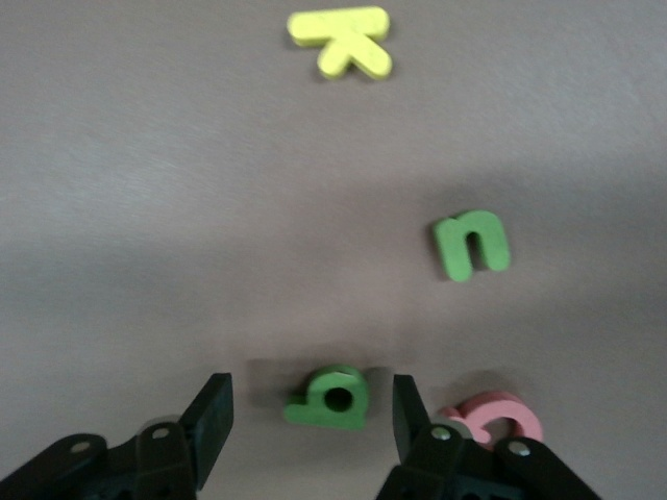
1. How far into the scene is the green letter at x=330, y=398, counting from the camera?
6.4 inches
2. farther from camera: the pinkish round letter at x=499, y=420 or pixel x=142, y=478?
the pinkish round letter at x=499, y=420
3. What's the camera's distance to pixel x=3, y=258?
6.3 inches
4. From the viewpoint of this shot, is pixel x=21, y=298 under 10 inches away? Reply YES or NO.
YES
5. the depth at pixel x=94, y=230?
6.2 inches
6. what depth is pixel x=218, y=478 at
6.8 inches
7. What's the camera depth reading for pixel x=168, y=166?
6.0 inches
